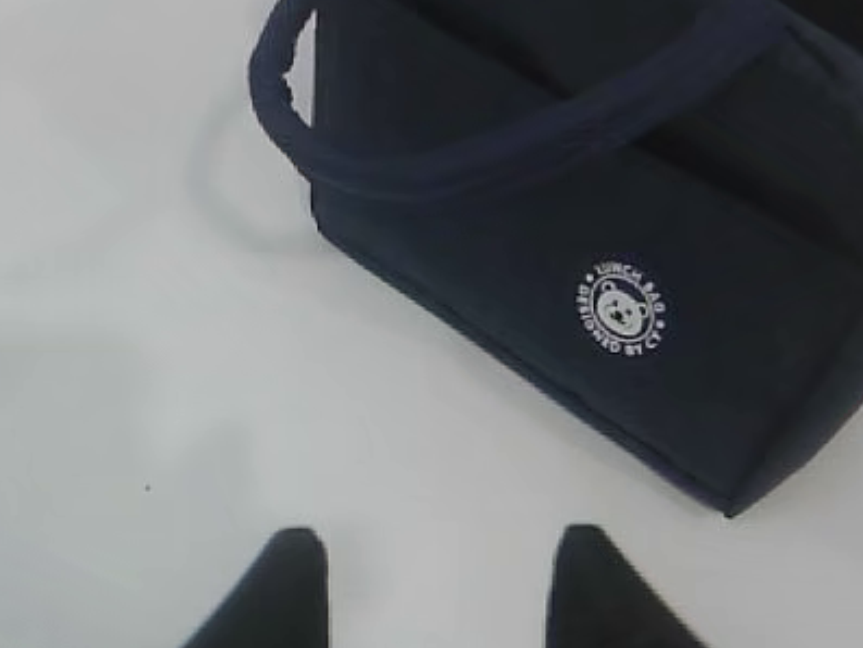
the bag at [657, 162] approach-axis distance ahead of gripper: 0.229 m
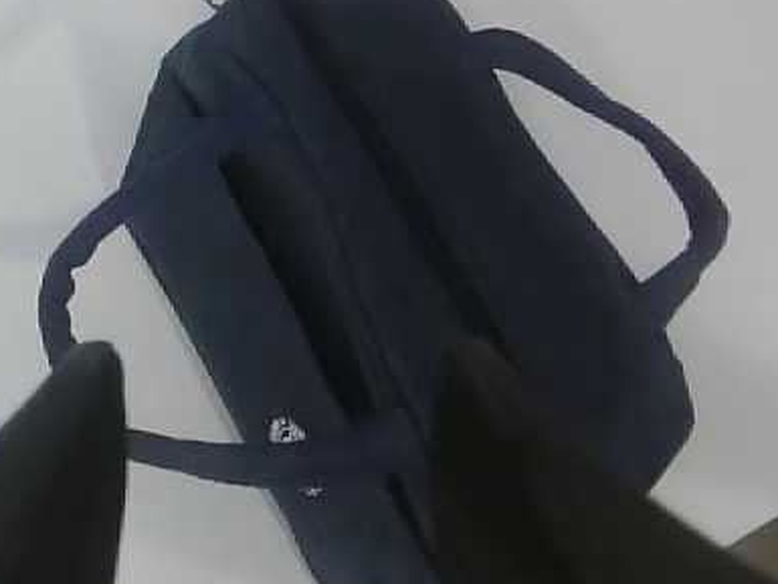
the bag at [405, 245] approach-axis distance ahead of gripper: 0.146 m
